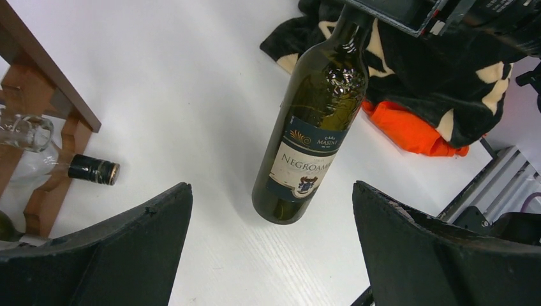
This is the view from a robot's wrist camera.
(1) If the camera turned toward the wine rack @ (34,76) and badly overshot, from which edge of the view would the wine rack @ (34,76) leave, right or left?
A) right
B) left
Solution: A)
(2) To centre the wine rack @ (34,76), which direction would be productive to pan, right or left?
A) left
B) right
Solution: A)
